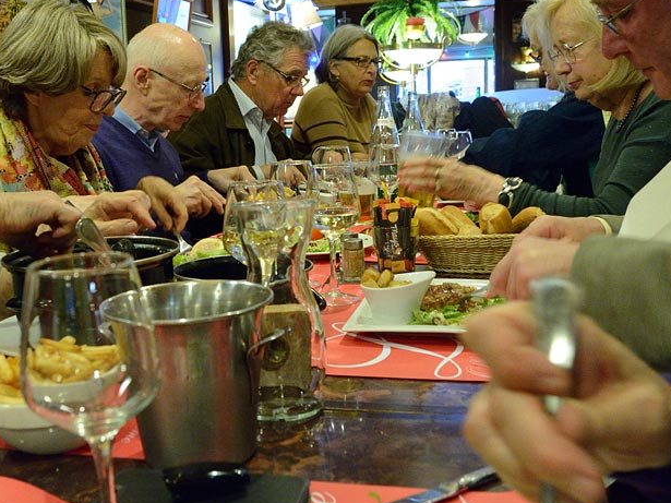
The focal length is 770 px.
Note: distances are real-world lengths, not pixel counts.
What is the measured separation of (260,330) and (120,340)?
278mm

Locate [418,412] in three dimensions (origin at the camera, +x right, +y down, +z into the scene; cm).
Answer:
(12, 23, 111)

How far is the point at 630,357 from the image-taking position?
581 mm

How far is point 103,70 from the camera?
2510 millimetres

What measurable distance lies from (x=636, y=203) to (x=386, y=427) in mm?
611

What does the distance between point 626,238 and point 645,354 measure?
0.51ft

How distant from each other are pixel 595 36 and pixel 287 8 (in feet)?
23.9

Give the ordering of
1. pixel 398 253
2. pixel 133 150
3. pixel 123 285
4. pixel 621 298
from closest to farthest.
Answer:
pixel 123 285 → pixel 621 298 → pixel 398 253 → pixel 133 150

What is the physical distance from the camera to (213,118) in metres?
4.21

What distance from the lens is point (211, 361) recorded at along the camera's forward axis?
88 cm

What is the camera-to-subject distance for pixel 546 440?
0.49m

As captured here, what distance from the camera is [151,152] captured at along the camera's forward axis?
340 cm

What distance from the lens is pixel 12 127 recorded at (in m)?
2.40

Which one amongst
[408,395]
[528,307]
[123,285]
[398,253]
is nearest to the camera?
[528,307]

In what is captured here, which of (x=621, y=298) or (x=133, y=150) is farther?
(x=133, y=150)

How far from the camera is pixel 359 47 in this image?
18.4 feet

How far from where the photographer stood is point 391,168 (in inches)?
112

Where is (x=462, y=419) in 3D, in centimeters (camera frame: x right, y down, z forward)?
(17, 23, 107)

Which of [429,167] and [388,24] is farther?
[388,24]

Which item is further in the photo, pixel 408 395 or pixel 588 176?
pixel 588 176

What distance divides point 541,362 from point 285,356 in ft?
2.11

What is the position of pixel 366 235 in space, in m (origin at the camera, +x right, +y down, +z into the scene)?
(0.10, -0.06, 2.64)

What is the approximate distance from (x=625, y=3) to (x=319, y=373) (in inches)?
34.7
